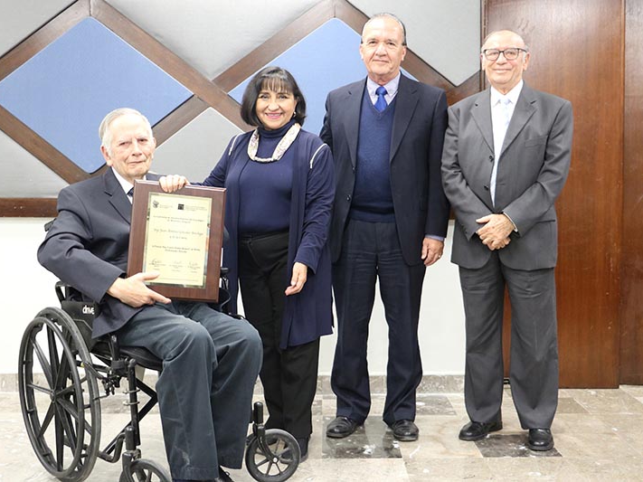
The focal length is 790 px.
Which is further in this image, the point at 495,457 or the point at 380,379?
the point at 380,379

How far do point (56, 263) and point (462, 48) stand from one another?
213 cm

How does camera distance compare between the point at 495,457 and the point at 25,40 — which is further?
the point at 25,40

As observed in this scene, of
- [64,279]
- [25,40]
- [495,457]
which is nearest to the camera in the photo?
[64,279]

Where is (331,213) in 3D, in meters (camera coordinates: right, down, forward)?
(0.04, -0.10, 2.91)

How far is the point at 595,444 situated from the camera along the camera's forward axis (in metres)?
2.99

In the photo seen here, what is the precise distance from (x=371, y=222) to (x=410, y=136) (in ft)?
1.18

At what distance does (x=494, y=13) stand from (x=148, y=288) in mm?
2125

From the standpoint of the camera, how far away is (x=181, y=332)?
90.0 inches

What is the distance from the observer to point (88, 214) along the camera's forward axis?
2.48 meters

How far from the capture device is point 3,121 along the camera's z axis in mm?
3607

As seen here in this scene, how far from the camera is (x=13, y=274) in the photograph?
3701 mm

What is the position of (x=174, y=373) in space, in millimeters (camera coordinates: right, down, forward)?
(-423, 381, 2261)

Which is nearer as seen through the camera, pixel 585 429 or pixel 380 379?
pixel 585 429

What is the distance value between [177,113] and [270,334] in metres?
1.28

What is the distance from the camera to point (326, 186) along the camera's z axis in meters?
2.82

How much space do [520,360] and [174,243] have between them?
55.9 inches

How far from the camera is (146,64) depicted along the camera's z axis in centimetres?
359

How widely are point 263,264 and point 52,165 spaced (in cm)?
139

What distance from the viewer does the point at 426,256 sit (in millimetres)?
3036

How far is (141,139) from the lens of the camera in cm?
258

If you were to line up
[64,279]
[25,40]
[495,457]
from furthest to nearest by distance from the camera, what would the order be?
[25,40] → [495,457] → [64,279]

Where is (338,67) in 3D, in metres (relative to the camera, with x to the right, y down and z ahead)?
(0.08, -0.80, 3.61)
